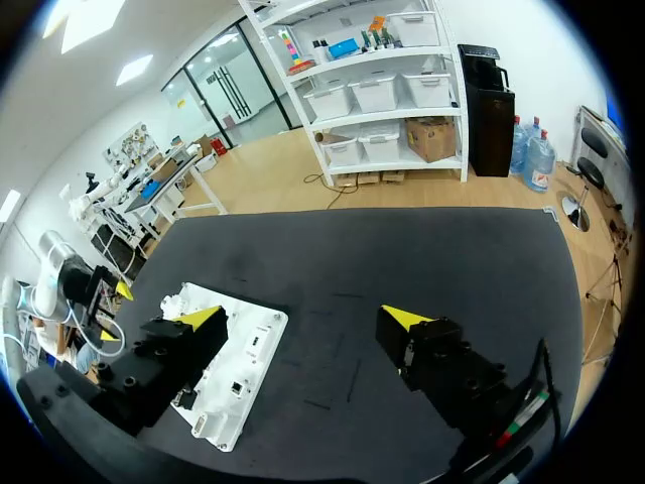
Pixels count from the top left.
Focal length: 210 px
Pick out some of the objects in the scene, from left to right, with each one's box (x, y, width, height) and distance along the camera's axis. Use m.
1. cardboard box: [151, 159, 27, 24]; 1.559 m
2. white plastic panel: [161, 283, 127, 169]; 0.241 m
3. cardboard box: [194, 135, 19, 22]; 3.260 m
4. white storage bin: [303, 80, 49, 40]; 1.206 m
5. white metal shelf: [310, 99, 152, 31]; 1.049 m
6. white storage bin: [320, 126, 44, 40]; 1.492 m
7. white metal shelf: [329, 145, 133, 30]; 1.338 m
8. cardboard box: [335, 173, 22, 15]; 1.697 m
9. white storage bin: [348, 71, 50, 42]; 1.036 m
10. white storage bin: [358, 121, 42, 42]; 1.314 m
11. cardboard box: [358, 171, 22, 14]; 1.552 m
12. cardboard box: [382, 170, 23, 14]; 1.431 m
13. white storage bin: [402, 71, 48, 37]; 0.875 m
14. cardboard box: [406, 117, 50, 45]; 1.111 m

